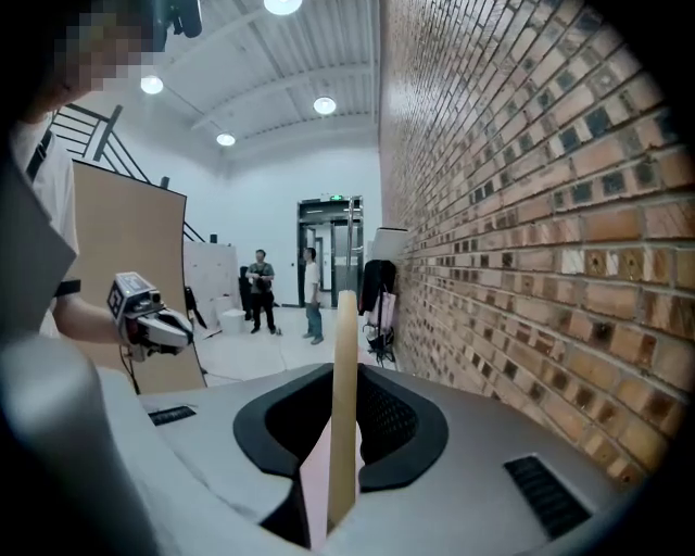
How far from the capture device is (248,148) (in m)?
4.477

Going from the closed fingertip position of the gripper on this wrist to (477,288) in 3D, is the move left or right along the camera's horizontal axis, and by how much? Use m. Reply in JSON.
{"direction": "right", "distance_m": 0.626}

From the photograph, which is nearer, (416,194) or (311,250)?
(416,194)

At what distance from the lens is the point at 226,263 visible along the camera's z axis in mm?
3551

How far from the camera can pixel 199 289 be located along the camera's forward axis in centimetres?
268.8

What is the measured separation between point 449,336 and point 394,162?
2771 mm

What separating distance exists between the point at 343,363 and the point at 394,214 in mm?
2973

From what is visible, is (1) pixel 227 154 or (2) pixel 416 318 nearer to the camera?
(2) pixel 416 318

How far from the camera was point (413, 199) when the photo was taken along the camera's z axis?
1.622m

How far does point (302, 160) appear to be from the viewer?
4489 mm

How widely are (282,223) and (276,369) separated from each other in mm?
4260

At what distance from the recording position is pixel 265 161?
4.540 meters

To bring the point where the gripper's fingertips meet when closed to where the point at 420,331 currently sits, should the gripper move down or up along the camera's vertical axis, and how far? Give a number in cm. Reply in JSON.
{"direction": "down", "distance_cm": 44.9}

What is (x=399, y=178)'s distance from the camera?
219.3 cm

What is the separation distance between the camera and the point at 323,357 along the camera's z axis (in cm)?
246.7

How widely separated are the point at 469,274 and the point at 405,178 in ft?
5.590

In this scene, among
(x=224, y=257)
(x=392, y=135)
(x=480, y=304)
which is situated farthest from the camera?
(x=224, y=257)

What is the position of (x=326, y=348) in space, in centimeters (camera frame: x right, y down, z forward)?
(-34.9, 125.4, 278.6)

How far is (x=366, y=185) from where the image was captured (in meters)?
4.423

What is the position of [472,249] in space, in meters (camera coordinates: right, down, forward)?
(0.625, -0.145, 0.672)

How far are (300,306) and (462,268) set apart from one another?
4.963 metres

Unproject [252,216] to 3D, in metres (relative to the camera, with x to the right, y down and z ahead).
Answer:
(-3.151, -2.101, 4.861)

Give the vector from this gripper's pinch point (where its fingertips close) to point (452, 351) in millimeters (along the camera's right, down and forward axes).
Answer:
(644, 382, 716)

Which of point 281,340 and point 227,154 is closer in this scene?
point 281,340

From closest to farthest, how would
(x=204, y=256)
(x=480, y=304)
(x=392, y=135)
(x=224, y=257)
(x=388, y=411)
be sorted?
(x=388, y=411)
(x=480, y=304)
(x=392, y=135)
(x=204, y=256)
(x=224, y=257)

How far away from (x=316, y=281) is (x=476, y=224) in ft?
7.552

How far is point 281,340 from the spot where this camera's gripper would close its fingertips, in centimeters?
337.7
